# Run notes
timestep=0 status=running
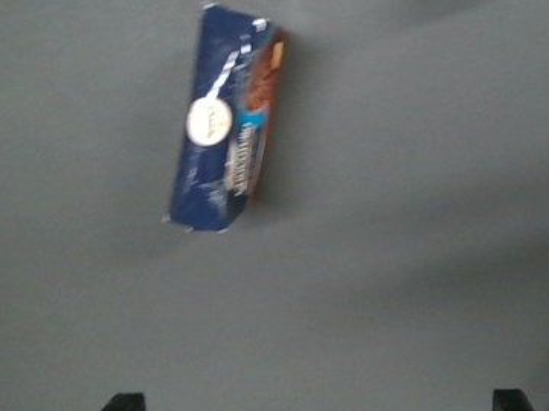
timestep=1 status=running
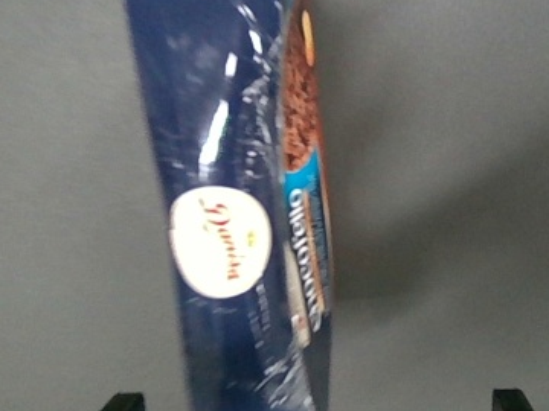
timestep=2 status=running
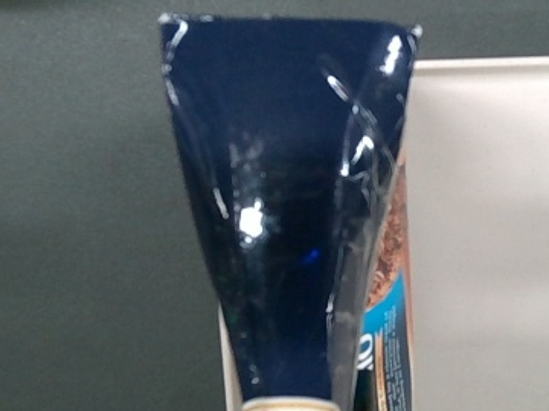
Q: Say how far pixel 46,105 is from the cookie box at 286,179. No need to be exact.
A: 8 inches
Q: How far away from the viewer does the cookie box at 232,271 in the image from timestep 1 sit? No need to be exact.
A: 6 inches
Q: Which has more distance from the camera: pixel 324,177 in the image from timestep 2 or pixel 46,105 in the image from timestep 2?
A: Pixel 46,105 in the image from timestep 2
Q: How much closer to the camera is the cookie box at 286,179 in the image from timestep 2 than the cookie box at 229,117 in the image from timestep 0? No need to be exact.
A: 13 inches
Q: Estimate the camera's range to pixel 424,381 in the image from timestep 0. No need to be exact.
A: 20 inches
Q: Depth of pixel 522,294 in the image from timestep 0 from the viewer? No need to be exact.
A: 19 inches
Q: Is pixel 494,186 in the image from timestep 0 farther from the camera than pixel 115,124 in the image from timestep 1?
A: Yes
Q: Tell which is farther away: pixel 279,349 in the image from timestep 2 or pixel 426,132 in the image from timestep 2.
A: Pixel 426,132 in the image from timestep 2
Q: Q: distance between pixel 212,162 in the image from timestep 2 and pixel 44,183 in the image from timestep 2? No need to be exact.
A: 8 inches
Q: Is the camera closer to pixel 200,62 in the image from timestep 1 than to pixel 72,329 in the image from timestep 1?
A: Yes
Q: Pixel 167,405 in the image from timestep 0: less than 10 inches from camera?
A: No
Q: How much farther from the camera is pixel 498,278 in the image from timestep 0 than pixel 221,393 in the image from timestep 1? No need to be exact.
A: 13 inches
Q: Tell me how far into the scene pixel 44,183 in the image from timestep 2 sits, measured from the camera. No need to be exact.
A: 11 inches
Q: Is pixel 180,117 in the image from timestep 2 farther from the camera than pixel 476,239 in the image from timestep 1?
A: No
